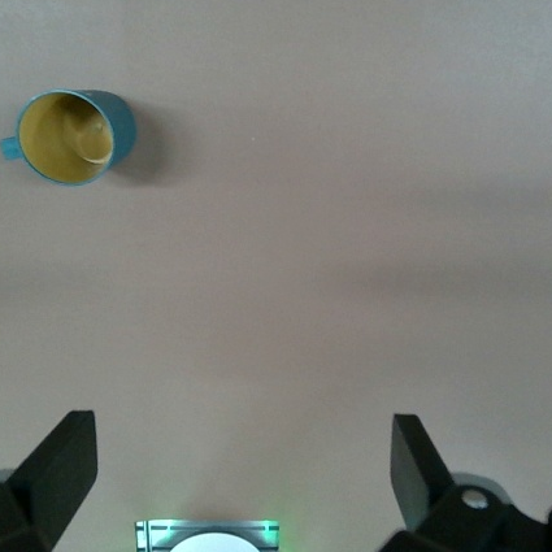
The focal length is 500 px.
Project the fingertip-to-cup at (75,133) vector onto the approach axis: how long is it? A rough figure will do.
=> Approximately 37 centimeters.
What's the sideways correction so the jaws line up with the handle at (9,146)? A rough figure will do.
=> My estimate is 23 centimeters left.
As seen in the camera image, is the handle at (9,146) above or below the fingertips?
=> In the camera image, the handle at (9,146) is above the fingertips.
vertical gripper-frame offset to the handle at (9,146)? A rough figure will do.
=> Nudge it 11 centimeters up.
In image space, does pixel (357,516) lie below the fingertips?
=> Yes.
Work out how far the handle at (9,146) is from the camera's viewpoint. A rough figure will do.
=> Its depth is about 44 centimeters.
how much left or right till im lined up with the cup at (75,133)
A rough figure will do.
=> 20 centimeters left to line up with the cup at (75,133).
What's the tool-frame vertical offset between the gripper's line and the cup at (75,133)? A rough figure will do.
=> Move 13 centimeters up.
